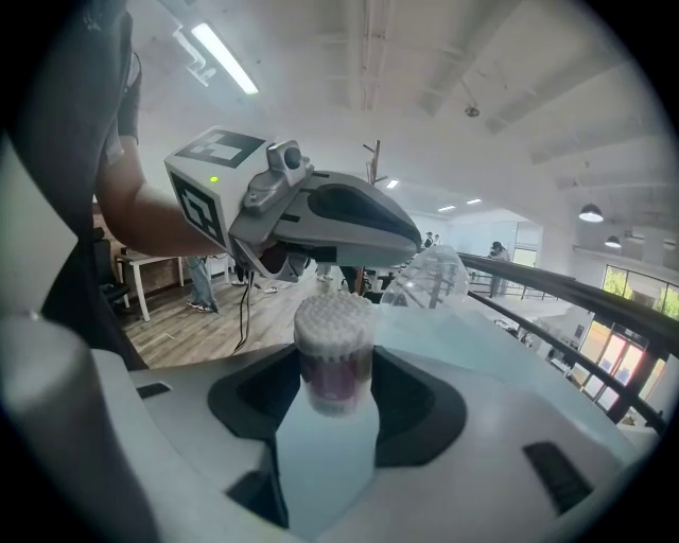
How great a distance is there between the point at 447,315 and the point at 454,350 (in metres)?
0.274

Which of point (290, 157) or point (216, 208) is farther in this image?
point (290, 157)

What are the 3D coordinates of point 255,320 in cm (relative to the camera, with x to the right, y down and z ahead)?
(-105.4, 65.1, 182.0)

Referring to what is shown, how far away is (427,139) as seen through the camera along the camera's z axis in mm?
2400

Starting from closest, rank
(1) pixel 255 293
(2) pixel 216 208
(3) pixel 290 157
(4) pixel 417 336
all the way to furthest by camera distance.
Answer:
(2) pixel 216 208 < (3) pixel 290 157 < (4) pixel 417 336 < (1) pixel 255 293

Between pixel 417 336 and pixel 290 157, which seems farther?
pixel 417 336

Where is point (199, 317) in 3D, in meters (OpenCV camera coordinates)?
(-1.761, 0.617, 1.601)

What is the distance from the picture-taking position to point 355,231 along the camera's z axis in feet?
0.344

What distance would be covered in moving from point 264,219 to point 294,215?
0.069ft

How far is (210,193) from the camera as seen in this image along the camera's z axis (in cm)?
7.6

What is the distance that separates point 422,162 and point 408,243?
361.5 cm

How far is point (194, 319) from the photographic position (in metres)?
1.531

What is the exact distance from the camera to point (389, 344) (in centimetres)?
44.5

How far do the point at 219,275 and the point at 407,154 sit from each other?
4.646 metres

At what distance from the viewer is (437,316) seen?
631mm

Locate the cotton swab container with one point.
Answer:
(333, 356)

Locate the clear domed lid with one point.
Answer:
[431, 279]

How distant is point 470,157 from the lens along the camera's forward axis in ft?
7.850

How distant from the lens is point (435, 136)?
92.30 inches
